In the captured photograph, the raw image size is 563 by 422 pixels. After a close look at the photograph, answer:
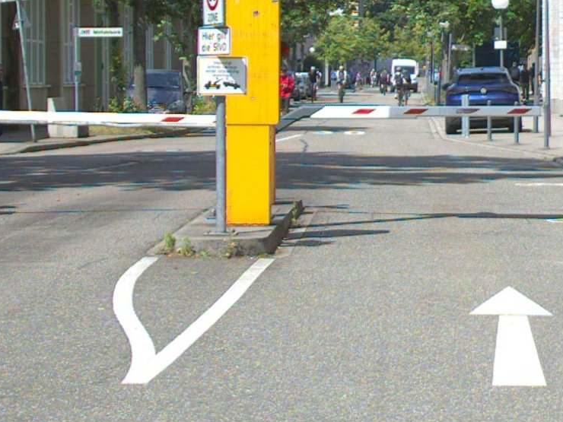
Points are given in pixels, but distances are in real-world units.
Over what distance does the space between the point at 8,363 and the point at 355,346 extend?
200 centimetres

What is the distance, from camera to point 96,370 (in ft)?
42.1

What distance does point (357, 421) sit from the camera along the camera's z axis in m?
11.0

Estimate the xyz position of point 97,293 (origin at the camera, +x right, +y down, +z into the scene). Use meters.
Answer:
(-1.18, 0.52, 16.81)

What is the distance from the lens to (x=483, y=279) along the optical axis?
18053mm

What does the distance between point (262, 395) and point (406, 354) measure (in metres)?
1.76

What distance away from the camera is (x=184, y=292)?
16.9m

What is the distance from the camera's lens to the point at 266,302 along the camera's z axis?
53.7ft

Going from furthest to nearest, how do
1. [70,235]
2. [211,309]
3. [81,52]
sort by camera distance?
[81,52] > [70,235] > [211,309]

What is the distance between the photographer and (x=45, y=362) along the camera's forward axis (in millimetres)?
13105

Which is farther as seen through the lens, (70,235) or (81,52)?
(81,52)

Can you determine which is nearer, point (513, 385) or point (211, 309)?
point (513, 385)

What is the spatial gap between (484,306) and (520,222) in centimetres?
859

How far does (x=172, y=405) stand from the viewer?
11594mm

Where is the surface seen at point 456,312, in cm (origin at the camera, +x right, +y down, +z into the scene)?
(106, 61, 1580)

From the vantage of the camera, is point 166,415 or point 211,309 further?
point 211,309

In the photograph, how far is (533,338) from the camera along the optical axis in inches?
562

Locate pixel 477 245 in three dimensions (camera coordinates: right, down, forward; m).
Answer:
(1.60, 0.28, 21.21)

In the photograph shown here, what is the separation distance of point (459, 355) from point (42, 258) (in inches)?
265

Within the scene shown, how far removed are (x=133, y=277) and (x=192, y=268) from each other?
2.55 ft

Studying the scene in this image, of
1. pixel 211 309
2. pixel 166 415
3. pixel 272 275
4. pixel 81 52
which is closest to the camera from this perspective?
pixel 166 415

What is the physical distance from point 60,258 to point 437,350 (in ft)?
21.0

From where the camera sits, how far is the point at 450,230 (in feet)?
76.5
